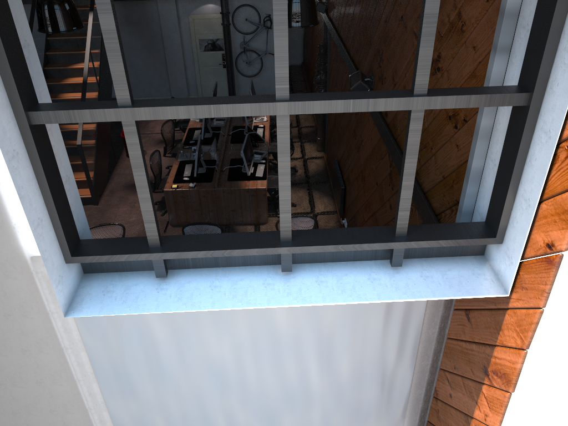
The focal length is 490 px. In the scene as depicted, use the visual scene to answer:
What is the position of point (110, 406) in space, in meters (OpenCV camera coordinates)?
(-1.38, 1.54, 3.91)

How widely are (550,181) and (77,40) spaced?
10221 mm

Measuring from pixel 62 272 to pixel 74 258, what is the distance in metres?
0.09

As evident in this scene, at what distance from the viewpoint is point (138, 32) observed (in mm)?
12790

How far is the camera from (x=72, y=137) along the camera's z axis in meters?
9.68

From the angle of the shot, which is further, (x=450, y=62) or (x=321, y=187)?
(x=321, y=187)

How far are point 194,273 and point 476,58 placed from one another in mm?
2081

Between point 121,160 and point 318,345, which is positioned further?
point 121,160

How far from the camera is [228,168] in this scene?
29.2ft

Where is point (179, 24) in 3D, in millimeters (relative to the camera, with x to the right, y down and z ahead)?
(-2704, -4884, 12720)

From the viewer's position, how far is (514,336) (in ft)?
8.51

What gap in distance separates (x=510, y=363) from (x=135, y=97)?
1296 cm

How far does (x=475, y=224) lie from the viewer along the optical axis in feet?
8.96

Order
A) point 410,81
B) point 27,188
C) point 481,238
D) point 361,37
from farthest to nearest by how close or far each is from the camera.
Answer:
point 361,37 → point 410,81 → point 481,238 → point 27,188

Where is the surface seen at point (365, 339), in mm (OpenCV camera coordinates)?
(600, 925, 3605)

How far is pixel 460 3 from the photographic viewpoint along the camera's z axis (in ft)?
10.2

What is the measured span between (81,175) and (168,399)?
6.66 meters

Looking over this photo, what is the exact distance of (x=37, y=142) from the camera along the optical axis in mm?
2243

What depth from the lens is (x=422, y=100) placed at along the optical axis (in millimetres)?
2208

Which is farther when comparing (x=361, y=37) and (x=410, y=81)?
(x=361, y=37)

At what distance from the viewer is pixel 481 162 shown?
2.83 m

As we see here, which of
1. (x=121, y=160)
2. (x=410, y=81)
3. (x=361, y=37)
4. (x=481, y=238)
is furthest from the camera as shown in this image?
(x=121, y=160)

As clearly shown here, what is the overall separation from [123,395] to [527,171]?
3267 mm
